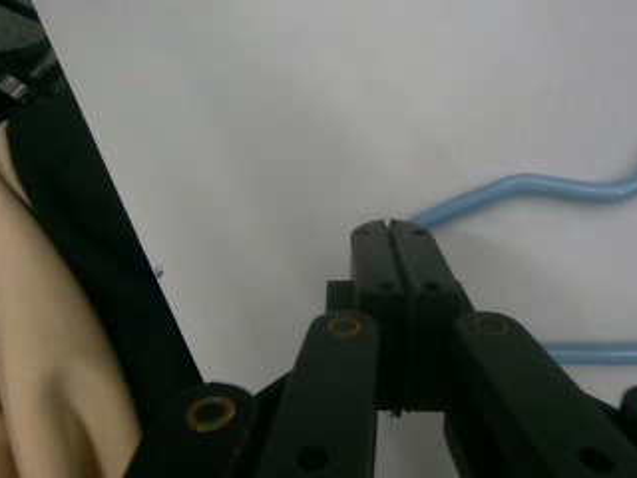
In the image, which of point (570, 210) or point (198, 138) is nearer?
point (570, 210)

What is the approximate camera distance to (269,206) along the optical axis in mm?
126

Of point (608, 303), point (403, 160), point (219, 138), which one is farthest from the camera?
point (219, 138)

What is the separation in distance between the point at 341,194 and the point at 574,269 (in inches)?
2.38

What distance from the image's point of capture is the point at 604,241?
3.68 inches

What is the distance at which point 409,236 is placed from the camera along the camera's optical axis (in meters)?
0.091

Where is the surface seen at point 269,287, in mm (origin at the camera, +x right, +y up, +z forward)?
(-14, -14, 124)

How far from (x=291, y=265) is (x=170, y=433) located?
0.073 m

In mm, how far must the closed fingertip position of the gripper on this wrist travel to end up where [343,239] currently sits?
13

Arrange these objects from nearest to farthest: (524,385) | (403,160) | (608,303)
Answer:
(524,385), (608,303), (403,160)

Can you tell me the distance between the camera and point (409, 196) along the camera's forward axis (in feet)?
0.365

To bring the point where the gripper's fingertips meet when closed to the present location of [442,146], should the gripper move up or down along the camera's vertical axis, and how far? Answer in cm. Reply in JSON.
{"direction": "up", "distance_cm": 3.0}

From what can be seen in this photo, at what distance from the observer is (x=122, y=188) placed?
5.81 inches

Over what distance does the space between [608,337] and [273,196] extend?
91mm

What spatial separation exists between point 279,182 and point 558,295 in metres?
0.078

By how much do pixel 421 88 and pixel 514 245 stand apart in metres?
0.047

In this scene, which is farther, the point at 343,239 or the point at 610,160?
the point at 343,239

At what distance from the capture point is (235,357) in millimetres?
126

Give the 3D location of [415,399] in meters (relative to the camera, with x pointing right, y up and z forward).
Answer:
(0.017, -0.028, 0.075)

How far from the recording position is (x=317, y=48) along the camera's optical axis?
0.125 m

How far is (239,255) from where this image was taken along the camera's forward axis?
0.129 m

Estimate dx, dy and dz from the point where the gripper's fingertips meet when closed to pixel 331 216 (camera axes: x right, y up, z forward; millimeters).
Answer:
(-13, 13, 7)

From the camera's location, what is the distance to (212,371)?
0.129 m

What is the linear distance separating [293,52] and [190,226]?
0.061 metres

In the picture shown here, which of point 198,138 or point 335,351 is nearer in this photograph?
point 335,351

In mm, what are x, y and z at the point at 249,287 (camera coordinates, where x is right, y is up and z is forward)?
(-19, -14, 126)

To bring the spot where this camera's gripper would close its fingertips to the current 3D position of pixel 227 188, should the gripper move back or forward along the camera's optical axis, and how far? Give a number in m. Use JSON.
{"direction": "forward", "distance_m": 0.021}
